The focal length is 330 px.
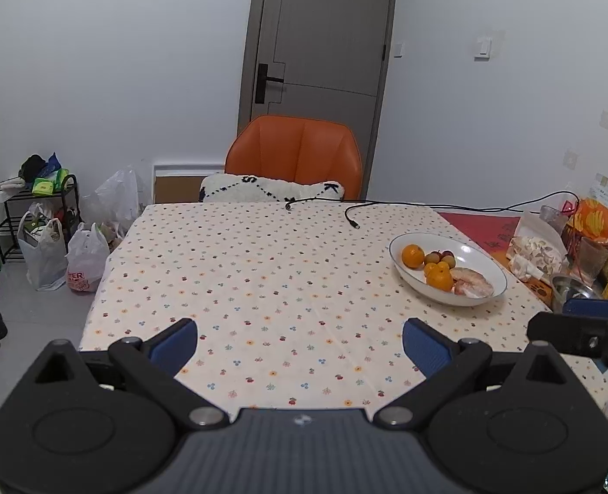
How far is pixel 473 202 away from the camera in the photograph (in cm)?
123.0

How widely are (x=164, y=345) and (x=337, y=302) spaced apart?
1.093 feet

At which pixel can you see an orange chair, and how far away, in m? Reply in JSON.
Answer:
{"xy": [295, 154], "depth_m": 1.130}

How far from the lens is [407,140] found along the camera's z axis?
1655mm

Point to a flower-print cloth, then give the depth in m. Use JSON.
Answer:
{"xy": [260, 280], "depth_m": 0.447}

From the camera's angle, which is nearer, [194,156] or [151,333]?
[151,333]

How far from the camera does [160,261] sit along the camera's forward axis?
1.486 feet

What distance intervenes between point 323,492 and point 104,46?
2.016 metres

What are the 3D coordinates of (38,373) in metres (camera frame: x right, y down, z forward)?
(-0.072, 0.035, 0.061)

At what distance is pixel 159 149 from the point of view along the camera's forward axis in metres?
1.668

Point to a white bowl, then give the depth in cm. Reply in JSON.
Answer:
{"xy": [485, 261], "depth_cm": 51.0}

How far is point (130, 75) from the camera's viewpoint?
1.412 m

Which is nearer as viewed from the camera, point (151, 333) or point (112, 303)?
point (151, 333)

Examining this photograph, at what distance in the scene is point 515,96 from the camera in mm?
935

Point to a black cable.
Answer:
(354, 224)

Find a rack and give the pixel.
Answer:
(13,222)

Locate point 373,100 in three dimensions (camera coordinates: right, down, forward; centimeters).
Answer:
(43.7, -92.3, 186.3)

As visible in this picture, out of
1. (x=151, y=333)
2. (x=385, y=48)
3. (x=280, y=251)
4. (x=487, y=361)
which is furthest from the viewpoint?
(x=385, y=48)

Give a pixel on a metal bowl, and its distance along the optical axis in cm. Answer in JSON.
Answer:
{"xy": [574, 289], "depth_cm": 44.9}

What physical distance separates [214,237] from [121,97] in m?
1.498

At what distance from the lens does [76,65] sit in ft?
4.154

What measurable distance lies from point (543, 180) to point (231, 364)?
3.678 feet

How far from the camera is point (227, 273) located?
45.2 cm
